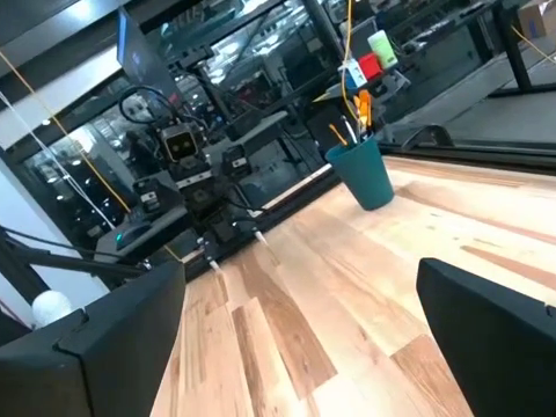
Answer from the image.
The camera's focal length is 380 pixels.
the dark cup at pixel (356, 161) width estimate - 6.5 cm
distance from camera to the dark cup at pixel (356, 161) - 55.3 cm
